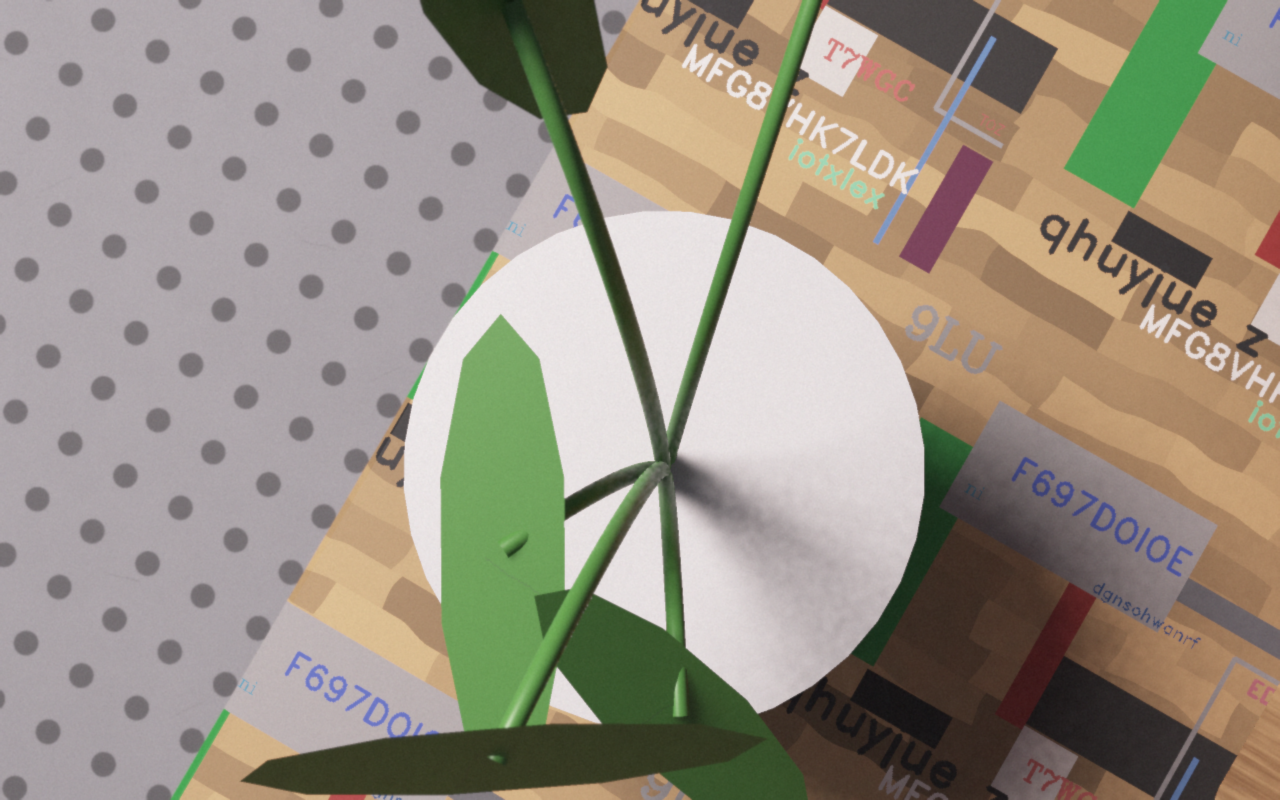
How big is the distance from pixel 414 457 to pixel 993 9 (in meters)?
0.241

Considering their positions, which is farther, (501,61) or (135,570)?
(135,570)

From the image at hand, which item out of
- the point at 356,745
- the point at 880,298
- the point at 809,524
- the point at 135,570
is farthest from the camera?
the point at 135,570

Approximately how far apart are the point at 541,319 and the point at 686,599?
78 mm

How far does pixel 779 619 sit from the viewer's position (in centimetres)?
64.9

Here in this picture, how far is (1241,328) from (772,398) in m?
0.186

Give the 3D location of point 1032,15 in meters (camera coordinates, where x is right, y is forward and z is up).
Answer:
(0.116, 0.778, 0.114)

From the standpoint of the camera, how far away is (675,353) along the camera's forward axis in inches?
25.77

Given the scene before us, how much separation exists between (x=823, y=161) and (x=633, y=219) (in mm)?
133

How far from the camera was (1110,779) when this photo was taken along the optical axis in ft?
2.497

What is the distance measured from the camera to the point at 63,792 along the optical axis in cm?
135.7

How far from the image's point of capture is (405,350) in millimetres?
1374

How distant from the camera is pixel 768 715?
2.503 ft

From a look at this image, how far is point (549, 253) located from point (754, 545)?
0.089m

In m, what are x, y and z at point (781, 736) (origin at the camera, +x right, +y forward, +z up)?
(0.041, 0.762, -0.097)

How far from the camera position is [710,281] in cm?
65.6

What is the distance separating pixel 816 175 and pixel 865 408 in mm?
140

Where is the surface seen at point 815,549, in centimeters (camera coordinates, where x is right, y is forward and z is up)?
(4.3, 65.1, -3.7)

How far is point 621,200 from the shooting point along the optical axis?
77.5cm

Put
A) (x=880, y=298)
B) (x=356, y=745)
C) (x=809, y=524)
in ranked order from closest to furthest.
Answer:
1. (x=356, y=745)
2. (x=809, y=524)
3. (x=880, y=298)

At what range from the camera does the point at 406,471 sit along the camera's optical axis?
2.141ft

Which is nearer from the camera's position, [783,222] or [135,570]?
[783,222]
